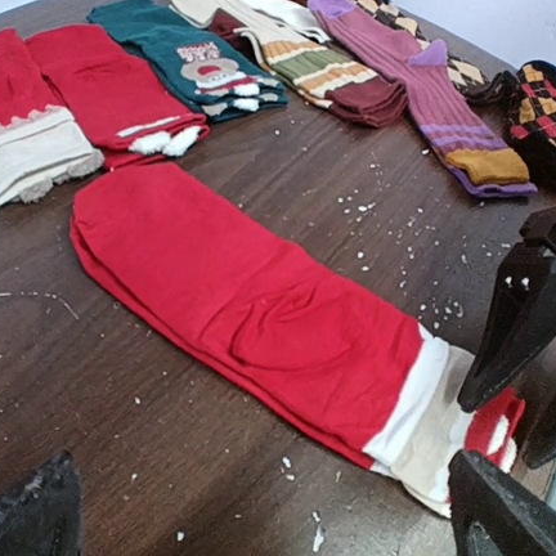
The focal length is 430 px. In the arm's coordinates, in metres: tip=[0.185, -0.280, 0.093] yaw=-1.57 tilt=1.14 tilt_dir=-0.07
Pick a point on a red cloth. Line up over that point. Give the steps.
Red cloth: pixel (119, 102)
Where the gripper would land: (234, 515)
Error right in the picture ≈ -0.102 m
Error up in the picture ≈ 0.259 m
Picture right, in the arm's axes = (cos(yaw), sin(yaw)) = (cos(-1.57), sin(-1.57)) = (0.001, -1.000)
Picture up, in the arm's axes = (-sin(yaw), cos(yaw)) = (1.000, 0.001)
Move = error right × picture right + error up × picture up = -0.102 × (0.001, -1.000) + 0.259 × (1.000, 0.001) = (0.259, 0.102) m
Target = tip + move = (0.185, -0.280) + (0.259, 0.102) = (0.444, -0.178) m
Length of the move = √(0.259² + 0.102²) = 0.278 m
Lined up to begin with (within 0.02 m)? 0.278 ≥ 0.02, so no
